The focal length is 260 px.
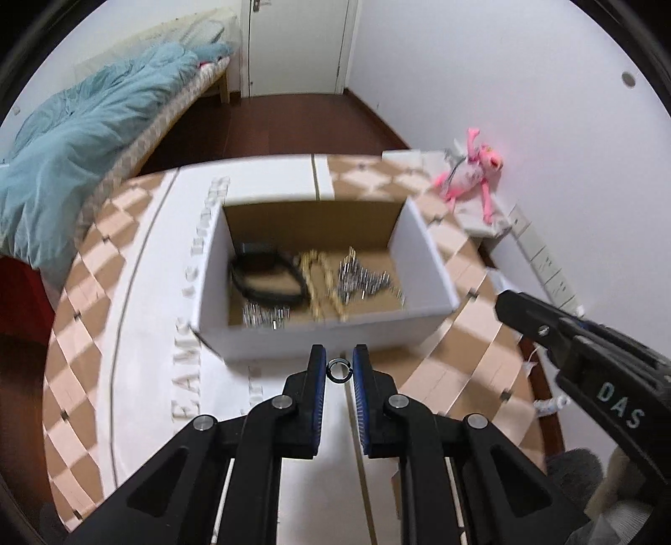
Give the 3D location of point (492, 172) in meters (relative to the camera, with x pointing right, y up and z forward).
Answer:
(0.513, 0.366, 0.672)

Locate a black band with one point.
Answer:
[269, 272]

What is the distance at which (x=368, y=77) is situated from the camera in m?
1.46

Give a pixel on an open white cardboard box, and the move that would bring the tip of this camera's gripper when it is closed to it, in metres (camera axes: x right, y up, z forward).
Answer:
(419,234), offset (0.073, 0.079, 0.085)

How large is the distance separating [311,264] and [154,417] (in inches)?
8.46

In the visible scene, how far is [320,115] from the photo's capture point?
156.0 centimetres

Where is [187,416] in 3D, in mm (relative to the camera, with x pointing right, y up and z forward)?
(-123, -109, 166)

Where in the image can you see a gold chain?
[320, 277]

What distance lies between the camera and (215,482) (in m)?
0.05

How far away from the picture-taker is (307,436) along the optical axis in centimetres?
6.2

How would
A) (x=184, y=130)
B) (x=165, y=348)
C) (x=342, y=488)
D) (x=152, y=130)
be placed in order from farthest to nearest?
(x=184, y=130) → (x=152, y=130) → (x=165, y=348) → (x=342, y=488)

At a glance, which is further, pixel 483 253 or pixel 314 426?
pixel 483 253

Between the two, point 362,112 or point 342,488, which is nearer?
point 342,488

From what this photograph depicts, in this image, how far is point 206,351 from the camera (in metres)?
0.20

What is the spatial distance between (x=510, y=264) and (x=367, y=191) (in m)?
0.69

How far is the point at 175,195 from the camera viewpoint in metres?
0.30

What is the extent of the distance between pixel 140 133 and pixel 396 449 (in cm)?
78.1

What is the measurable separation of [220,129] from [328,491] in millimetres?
1834

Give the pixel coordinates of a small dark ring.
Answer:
[337, 371]

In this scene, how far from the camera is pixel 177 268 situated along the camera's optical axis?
9.51 inches

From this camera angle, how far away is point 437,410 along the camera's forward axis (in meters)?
0.20
